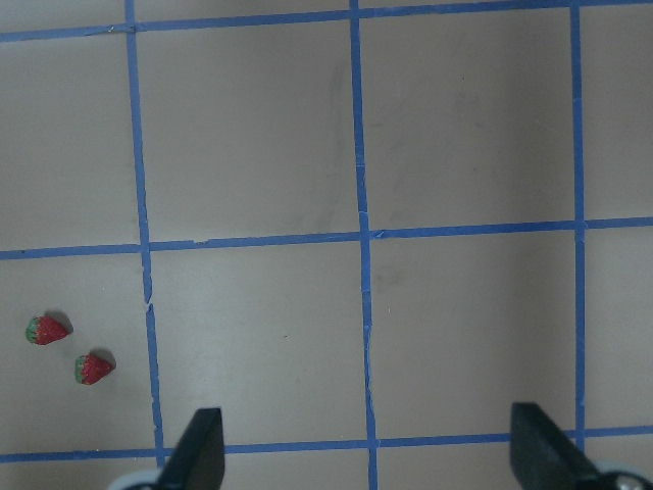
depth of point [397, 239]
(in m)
Roughly 0.526 m.

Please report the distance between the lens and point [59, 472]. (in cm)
Approximately 55.0 cm.

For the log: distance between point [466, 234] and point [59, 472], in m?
Estimated: 0.544 m.

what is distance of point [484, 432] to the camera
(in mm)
It's roughly 543 mm from the lens.

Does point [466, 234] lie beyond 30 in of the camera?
no

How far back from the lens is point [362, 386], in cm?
About 54.0 cm.

